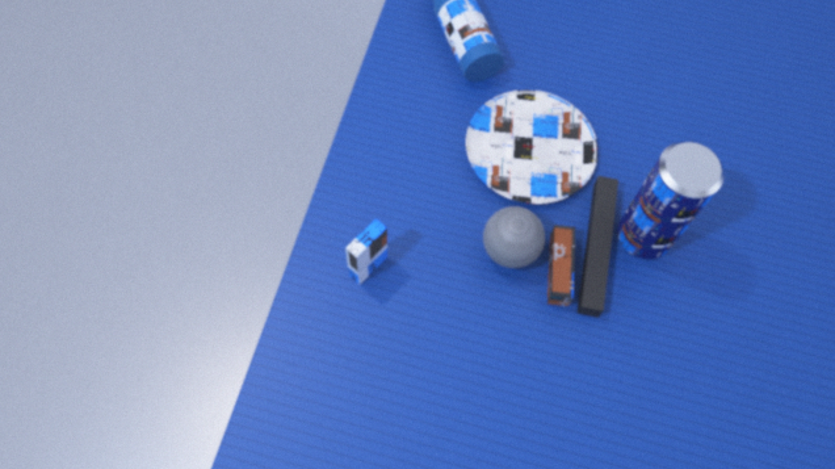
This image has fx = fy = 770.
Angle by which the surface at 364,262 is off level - 90 degrees
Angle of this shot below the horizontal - 65 degrees
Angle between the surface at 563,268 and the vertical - 90 degrees
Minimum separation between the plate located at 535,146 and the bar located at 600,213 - 0.6 centimetres
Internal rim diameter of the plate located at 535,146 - 12.9 centimetres
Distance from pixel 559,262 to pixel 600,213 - 6.8 centimetres
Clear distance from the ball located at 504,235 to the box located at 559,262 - 1.0 centimetres
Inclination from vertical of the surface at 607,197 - 90 degrees
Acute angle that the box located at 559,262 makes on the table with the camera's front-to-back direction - 3 degrees
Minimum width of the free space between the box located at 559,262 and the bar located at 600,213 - 0.9 centimetres
